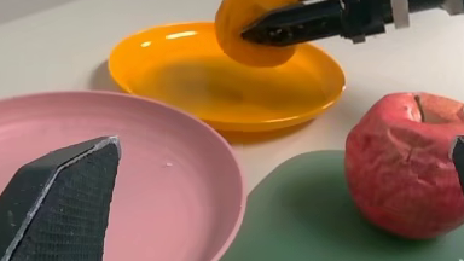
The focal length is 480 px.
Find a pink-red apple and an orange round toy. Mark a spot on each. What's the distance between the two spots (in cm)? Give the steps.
Pink-red apple: pixel (400, 169), depth: about 23.0 cm
Orange round toy: pixel (247, 1), depth: about 34.5 cm
Difference in the image plane: about 13.0 cm
Depth difference = 34.5 - 23.0 = 11.5 cm
Total distance = sqrt(difference in the image plane^2 + depth difference^2) = sqrt(13.0^2 + 11.5^2) = 17.4 cm
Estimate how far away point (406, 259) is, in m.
0.245
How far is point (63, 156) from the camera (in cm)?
8.0
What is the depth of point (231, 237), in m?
0.219
